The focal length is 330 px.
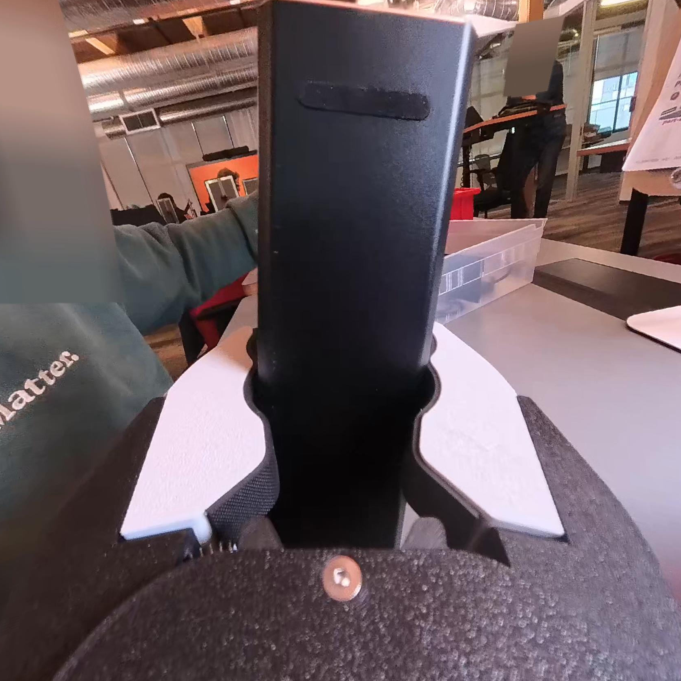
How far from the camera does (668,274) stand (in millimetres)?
494

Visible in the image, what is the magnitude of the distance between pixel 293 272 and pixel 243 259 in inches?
17.82

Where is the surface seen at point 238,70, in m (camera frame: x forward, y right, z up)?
(5.103, -1.568, 4.086)

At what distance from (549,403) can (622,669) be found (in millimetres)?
299

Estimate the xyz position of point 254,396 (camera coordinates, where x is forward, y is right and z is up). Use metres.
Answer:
(0.098, -0.026, -0.017)

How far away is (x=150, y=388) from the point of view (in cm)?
35.6

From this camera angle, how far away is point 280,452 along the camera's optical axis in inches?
3.81

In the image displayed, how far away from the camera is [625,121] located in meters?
4.849

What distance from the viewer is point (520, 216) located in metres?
3.526

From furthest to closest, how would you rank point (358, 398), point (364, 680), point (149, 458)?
point (358, 398) > point (149, 458) > point (364, 680)

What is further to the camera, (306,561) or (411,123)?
(411,123)

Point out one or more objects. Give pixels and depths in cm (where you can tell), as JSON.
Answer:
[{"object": "grey table", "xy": [566, 380], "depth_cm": 32.2}, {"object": "tall black hub box", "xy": [357, 210], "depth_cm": 7.8}, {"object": "clear bin", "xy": [497, 261]}]

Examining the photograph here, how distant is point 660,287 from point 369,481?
22.66 inches

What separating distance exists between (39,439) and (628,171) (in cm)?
58.8

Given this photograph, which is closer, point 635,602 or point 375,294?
point 635,602

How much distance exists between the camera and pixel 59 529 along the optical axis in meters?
0.059

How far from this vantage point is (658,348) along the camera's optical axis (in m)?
0.339

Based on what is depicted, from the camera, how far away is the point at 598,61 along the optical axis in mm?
4700
